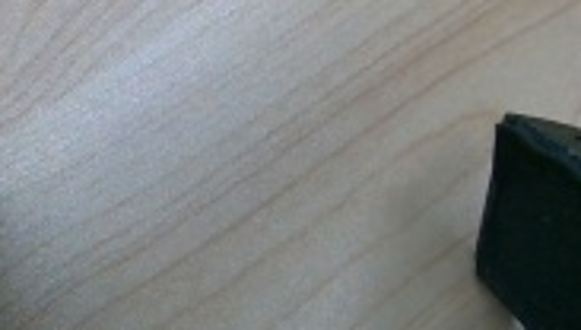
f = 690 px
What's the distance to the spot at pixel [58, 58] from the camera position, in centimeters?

About 11 centimeters.

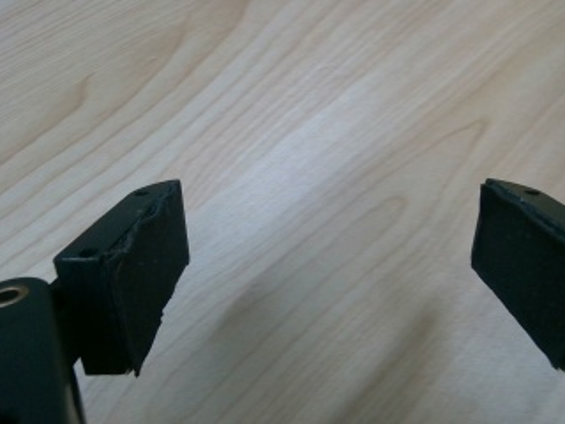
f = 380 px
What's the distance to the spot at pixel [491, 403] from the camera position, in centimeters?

About 10 centimeters.

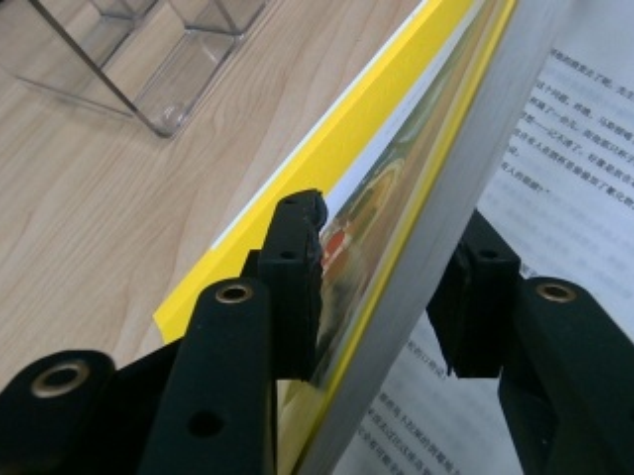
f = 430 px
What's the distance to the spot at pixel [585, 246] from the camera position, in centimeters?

About 15 centimeters.

